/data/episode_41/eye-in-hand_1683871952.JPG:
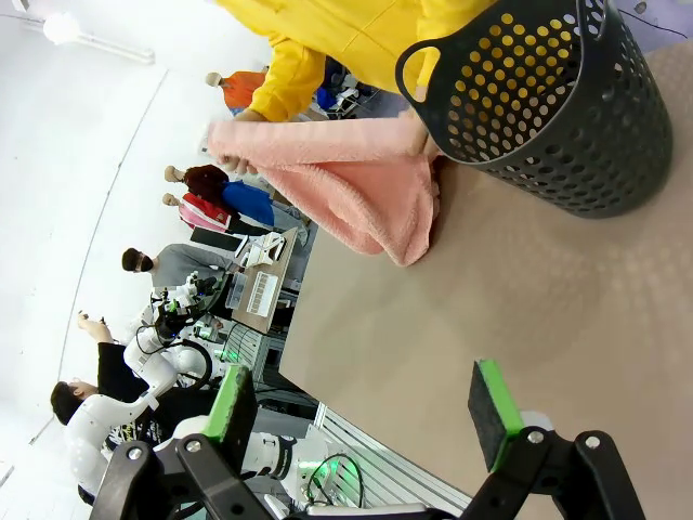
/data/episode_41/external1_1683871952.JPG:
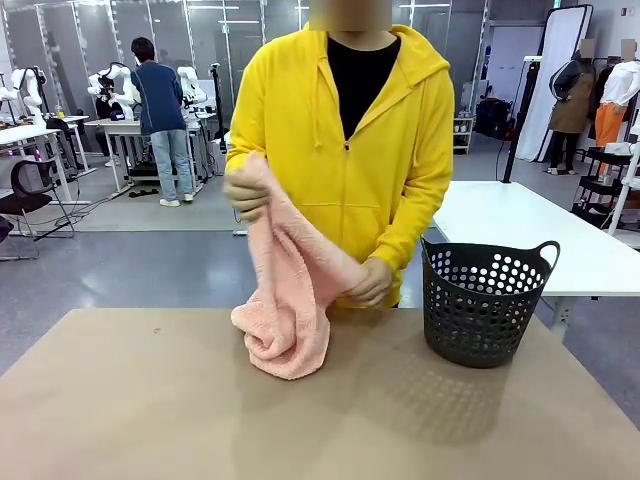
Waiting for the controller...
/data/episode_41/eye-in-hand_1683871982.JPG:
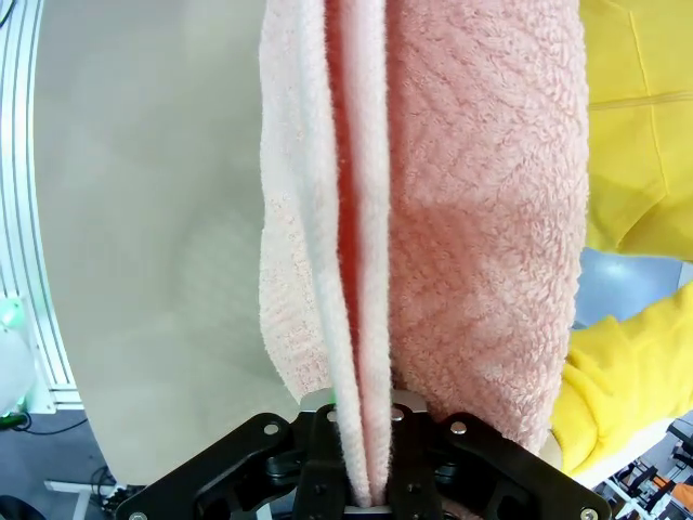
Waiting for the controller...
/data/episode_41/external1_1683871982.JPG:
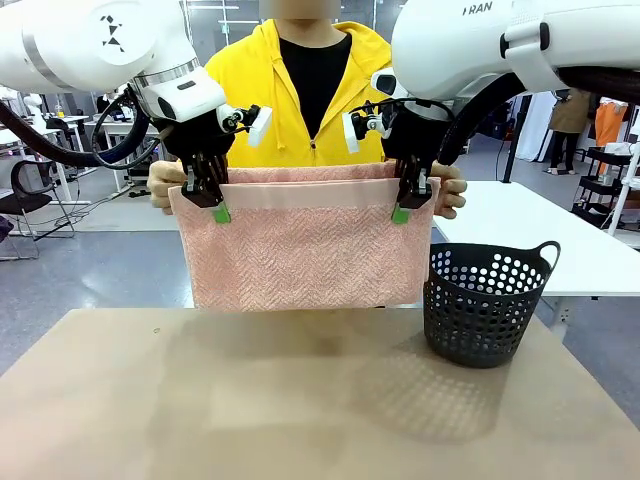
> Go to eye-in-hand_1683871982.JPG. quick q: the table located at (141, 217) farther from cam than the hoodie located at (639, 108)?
yes
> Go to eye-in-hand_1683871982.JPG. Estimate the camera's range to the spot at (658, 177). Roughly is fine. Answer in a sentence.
The spot at (658, 177) is at a depth of 29 cm.
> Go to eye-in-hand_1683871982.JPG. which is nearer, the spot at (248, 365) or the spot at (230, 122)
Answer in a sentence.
Between the spot at (230, 122) and the spot at (248, 365), the nearer to the camera turns out to be the spot at (230, 122).
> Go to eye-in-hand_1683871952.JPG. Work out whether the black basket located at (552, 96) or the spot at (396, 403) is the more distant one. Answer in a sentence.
Between the black basket located at (552, 96) and the spot at (396, 403), the object deeper in the scene is the spot at (396, 403).
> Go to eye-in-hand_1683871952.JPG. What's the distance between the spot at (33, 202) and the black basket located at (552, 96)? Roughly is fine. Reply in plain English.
Straight-line distance, the spot at (33, 202) to the black basket located at (552, 96): 461 cm.
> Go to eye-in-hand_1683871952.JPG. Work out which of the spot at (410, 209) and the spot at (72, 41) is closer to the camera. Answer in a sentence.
Comparing the spot at (410, 209) with the spot at (72, 41), the nearer to the camera is the spot at (410, 209).
